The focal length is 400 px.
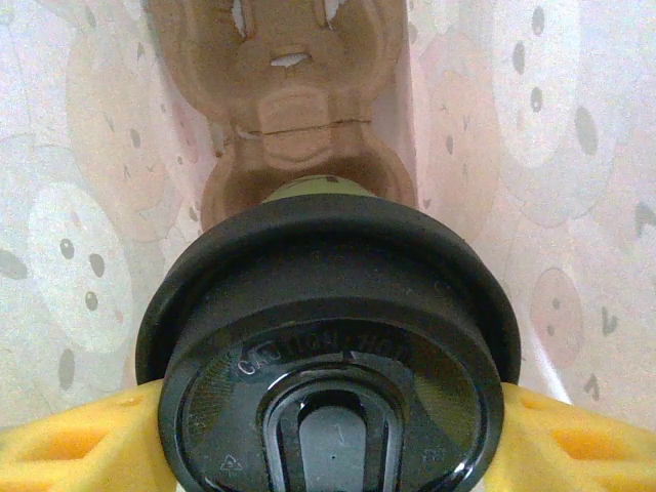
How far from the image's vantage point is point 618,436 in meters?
0.068

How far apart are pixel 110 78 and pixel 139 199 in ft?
0.134

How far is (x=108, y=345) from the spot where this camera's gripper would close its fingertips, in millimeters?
69

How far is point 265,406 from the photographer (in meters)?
0.074

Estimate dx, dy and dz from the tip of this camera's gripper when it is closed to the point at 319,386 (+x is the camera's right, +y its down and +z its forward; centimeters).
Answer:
(-0.2, -1.1, -2.1)

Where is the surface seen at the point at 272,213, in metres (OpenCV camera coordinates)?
(-0.011, -0.007, 0.081)

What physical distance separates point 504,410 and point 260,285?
0.172 feet

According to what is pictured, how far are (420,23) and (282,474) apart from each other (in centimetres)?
15.8

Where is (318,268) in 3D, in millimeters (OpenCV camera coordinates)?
(-2, 3, 73)

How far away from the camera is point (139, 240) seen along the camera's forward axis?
0.142 meters

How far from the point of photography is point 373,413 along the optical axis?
7.6cm

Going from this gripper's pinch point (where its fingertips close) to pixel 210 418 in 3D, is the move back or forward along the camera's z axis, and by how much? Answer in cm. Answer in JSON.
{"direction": "back", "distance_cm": 1.8}

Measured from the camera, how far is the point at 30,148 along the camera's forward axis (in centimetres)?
9.4

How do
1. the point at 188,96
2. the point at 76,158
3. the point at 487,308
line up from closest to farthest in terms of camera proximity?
the point at 487,308, the point at 76,158, the point at 188,96

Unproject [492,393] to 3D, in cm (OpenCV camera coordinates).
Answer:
(3.1, 2.7, 7.5)

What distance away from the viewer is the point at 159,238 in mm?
155

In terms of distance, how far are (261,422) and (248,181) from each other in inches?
5.93

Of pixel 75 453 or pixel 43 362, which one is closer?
pixel 75 453

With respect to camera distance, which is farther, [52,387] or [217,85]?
[217,85]

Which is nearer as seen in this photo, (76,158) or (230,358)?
(230,358)

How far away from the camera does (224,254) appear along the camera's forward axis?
8.0 cm

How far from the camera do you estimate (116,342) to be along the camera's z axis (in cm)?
12.0

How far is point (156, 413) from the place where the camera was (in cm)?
7.8

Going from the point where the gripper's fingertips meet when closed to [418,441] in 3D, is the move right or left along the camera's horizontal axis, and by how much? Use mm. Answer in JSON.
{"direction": "right", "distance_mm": 18}

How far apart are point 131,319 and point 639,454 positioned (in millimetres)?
131

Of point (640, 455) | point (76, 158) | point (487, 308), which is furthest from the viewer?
point (76, 158)

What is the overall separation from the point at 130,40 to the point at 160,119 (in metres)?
0.031
